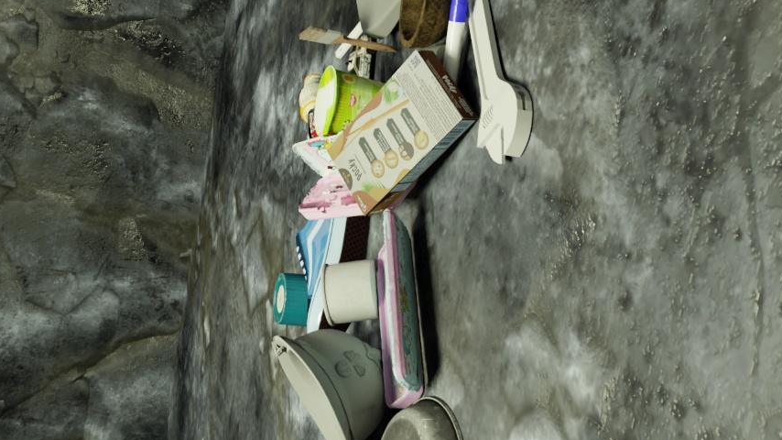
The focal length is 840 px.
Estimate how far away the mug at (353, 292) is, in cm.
113.7
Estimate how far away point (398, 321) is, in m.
0.998
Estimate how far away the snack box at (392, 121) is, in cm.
99.0
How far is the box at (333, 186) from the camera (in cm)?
112.0
